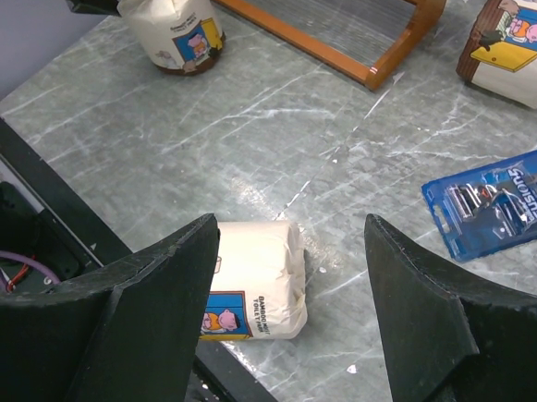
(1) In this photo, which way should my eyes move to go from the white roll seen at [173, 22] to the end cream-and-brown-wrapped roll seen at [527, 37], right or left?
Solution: Right.
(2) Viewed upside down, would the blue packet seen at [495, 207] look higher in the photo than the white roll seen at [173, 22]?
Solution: Yes.
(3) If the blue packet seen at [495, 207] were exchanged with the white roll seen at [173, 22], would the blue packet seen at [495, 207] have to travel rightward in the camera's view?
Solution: No.
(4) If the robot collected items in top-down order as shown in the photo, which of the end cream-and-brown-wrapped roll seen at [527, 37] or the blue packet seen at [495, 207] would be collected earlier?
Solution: The end cream-and-brown-wrapped roll.
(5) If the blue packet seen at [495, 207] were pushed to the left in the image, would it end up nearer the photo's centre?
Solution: Yes.
